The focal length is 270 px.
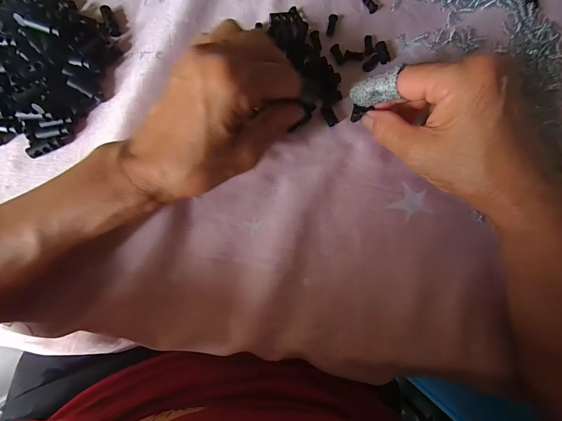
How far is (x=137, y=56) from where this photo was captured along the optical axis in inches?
9.30

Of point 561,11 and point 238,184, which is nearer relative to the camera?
point 238,184

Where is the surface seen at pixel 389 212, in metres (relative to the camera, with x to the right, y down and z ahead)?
(0.092, 0.002, 0.234)

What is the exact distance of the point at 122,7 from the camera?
0.793 feet

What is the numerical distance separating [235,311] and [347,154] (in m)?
0.16

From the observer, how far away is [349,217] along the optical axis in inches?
9.19

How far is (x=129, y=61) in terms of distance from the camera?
23.6 cm

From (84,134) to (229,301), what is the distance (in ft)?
0.59

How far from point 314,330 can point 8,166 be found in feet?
0.89

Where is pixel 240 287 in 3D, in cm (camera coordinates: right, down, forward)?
(-3.2, 6.1, 21.6)

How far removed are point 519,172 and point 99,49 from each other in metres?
0.32

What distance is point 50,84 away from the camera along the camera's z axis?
21.0 centimetres

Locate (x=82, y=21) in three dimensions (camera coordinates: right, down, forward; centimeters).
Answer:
(-16.2, -15.4, 22.4)

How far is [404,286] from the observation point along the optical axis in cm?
22.7

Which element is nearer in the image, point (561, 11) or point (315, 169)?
point (315, 169)

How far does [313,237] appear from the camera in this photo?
226mm

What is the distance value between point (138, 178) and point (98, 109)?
11.8cm

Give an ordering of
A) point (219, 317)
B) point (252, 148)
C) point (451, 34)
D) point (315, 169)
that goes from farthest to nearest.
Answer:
point (451, 34) > point (315, 169) > point (219, 317) > point (252, 148)

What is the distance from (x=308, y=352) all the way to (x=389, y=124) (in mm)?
181

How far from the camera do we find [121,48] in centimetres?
23.6

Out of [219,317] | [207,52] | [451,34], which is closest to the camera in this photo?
[207,52]

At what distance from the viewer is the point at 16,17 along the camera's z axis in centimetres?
20.9

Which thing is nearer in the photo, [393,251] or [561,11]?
[393,251]
